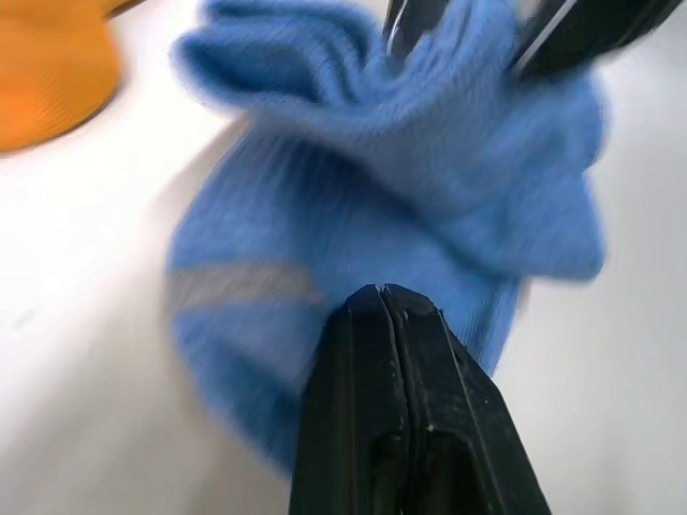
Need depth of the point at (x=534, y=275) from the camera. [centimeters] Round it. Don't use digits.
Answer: eleven centimetres
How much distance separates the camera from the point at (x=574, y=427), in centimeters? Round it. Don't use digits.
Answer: ten centimetres
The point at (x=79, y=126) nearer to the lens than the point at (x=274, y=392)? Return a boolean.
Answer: false
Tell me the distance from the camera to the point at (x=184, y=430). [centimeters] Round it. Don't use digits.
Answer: nine centimetres
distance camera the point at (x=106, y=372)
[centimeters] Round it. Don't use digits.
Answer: nine centimetres
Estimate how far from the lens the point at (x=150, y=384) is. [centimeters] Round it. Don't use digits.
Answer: nine centimetres
